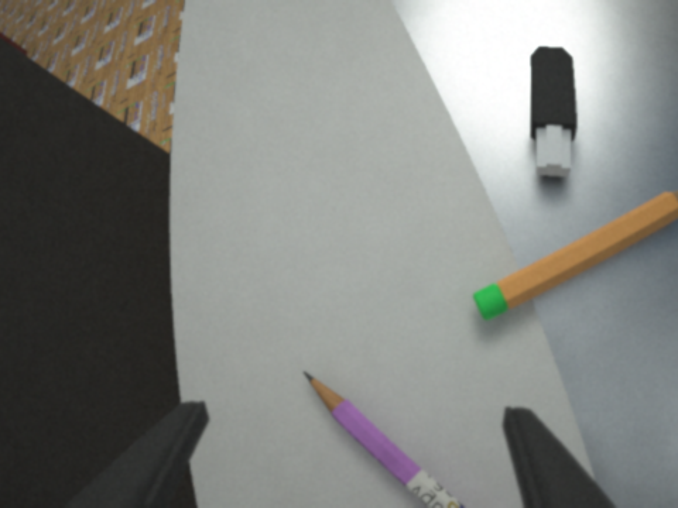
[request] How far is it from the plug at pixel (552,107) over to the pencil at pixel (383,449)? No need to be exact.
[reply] 0.13 m
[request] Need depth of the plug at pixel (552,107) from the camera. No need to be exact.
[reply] 0.14 m
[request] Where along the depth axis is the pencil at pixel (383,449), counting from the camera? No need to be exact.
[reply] 0.14 m
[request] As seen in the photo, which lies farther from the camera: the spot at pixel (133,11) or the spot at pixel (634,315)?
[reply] The spot at pixel (133,11)
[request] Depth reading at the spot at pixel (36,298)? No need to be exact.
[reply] 0.45 m
